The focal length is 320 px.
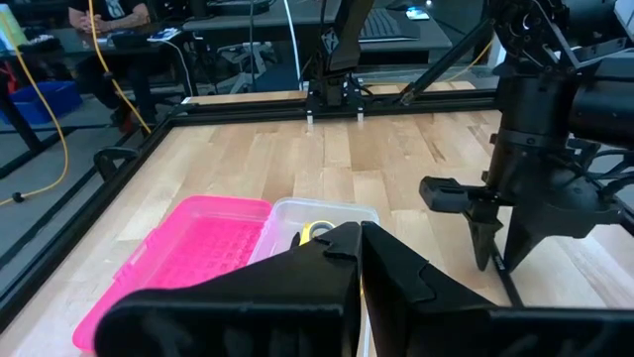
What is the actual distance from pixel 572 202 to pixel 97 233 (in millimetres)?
554

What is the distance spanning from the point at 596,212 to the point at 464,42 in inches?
17.13

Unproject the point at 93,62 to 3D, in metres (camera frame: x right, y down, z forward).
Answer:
(-1.355, -0.710, 1.898)

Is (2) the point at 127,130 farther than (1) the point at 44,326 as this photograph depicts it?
Yes

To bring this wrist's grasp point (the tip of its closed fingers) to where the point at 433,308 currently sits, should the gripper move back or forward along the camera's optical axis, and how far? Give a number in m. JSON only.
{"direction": "back", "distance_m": 0.055}

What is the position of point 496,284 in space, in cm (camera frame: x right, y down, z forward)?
(19.1, 11.1, 34.4)

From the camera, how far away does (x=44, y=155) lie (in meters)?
2.494

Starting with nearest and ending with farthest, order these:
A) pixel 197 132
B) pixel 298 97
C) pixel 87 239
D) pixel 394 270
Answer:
pixel 394 270
pixel 87 239
pixel 197 132
pixel 298 97

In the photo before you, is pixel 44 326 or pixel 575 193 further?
pixel 44 326

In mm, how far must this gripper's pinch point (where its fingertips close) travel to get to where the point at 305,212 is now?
312

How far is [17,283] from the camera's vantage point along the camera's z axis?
1.197 feet

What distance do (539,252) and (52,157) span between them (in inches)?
123.28

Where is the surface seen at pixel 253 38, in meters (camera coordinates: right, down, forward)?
(-0.200, -0.430, 0.958)

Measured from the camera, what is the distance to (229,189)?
1.680ft

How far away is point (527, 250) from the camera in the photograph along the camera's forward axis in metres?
0.316

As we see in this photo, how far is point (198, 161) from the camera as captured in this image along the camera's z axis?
58.9cm

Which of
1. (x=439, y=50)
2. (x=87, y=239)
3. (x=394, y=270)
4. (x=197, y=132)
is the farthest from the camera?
(x=439, y=50)

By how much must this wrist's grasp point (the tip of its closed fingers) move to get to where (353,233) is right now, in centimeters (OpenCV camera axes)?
(0.0, -0.4, -1.5)

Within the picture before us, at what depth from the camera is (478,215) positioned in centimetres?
32.3

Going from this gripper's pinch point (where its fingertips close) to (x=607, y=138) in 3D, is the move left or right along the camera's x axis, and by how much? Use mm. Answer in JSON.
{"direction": "right", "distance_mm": 196}

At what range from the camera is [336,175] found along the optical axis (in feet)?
1.728

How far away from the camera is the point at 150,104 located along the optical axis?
6.722 ft

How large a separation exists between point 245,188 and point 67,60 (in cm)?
199.5

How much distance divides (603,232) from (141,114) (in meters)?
2.349

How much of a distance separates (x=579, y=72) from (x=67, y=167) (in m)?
2.855

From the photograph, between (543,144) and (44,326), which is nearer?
(543,144)

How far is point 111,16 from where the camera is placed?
185.2 cm
